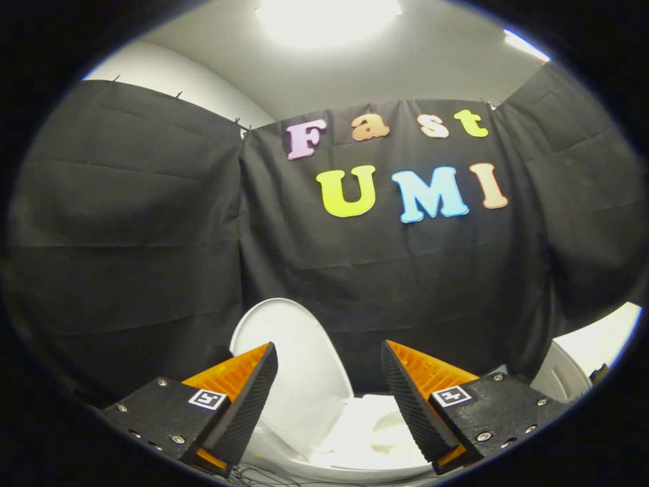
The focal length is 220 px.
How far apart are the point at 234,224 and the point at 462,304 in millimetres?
1356

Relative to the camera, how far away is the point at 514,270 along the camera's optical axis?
0.873m

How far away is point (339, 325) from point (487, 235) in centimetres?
96.8

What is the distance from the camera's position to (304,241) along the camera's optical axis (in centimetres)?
120.6

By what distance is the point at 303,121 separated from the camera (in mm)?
1416

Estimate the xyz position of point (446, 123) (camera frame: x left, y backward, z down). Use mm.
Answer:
(-805, -1115, -943)

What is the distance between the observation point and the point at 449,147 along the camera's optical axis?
1.081 m

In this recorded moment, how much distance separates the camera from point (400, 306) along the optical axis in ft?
3.334

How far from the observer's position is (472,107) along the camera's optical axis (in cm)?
107.1

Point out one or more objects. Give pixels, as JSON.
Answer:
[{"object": "white toilet lid", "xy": [293, 352]}, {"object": "bright ceiling lamp", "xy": [326, 17]}]

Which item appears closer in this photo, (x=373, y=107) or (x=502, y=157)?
(x=502, y=157)

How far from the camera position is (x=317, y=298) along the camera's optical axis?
1140 millimetres

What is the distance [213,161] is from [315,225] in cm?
79.6

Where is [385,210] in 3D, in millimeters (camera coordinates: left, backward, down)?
(-316, -1123, -204)

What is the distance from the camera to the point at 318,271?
115.8 cm

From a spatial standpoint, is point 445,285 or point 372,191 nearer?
point 445,285

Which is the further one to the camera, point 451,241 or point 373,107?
point 373,107

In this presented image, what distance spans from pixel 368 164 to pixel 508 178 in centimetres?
89.7
